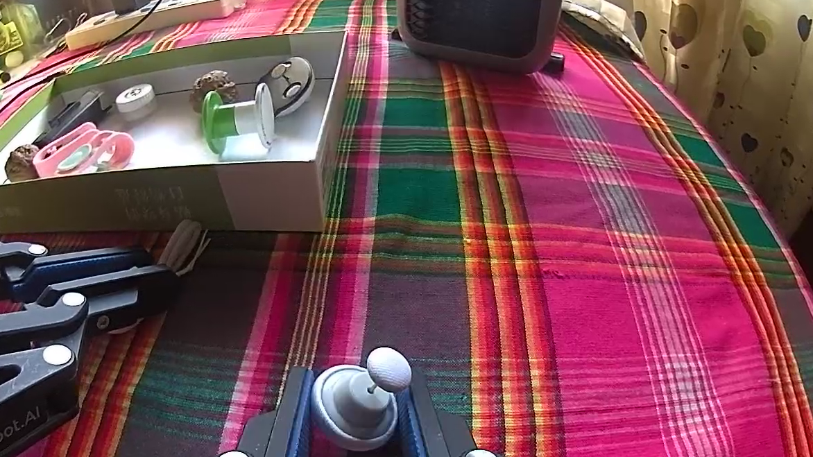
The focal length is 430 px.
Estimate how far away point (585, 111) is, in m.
0.236
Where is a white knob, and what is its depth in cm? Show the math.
Location: (386, 366)
Edge pixels: (371, 352), (406, 387)
Size in the image = √((406 − 371)² + (387 − 352)²) = 49 px
True size ≈ 1.2 cm
Distance = focal length × true size ÷ size in the image = 430 × 1.2 ÷ 49 = 10.5 cm
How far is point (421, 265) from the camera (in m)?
0.160
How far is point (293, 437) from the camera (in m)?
0.088
